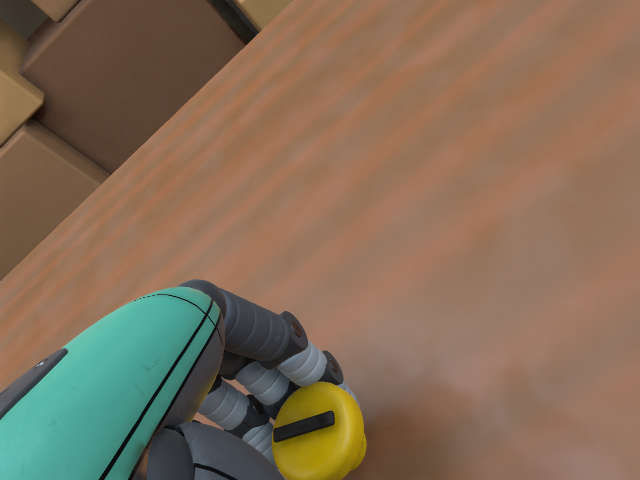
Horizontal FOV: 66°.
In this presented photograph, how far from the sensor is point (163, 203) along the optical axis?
0.446 metres

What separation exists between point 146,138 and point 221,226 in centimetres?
162.1

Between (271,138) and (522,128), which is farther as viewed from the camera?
(271,138)

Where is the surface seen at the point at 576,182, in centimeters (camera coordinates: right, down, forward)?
(11.1, -2.5, 21.5)

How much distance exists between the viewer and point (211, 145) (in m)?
0.451

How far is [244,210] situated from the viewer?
360mm

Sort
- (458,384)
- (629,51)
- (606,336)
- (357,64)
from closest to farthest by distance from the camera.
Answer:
(606,336) < (458,384) < (629,51) < (357,64)

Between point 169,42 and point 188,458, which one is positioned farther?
point 169,42

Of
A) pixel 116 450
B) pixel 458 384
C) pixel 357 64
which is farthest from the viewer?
pixel 357 64

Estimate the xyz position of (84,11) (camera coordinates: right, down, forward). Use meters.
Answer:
(-0.733, -0.711, 1.546)

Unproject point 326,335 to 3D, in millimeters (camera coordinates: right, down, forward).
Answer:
(3, 48, 252)

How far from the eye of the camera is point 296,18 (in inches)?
19.36

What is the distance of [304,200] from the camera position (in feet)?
1.062

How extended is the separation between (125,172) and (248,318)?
0.446 meters

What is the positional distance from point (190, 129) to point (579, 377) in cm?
42.5

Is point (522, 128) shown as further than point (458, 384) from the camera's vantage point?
Yes

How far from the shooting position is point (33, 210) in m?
1.727

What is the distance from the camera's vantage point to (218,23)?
1694mm

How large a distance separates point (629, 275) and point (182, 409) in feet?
0.539

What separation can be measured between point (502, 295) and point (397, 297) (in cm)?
5.0

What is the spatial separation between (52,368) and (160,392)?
22 mm

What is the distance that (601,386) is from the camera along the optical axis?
16.8 centimetres

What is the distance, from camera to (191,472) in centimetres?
9.0
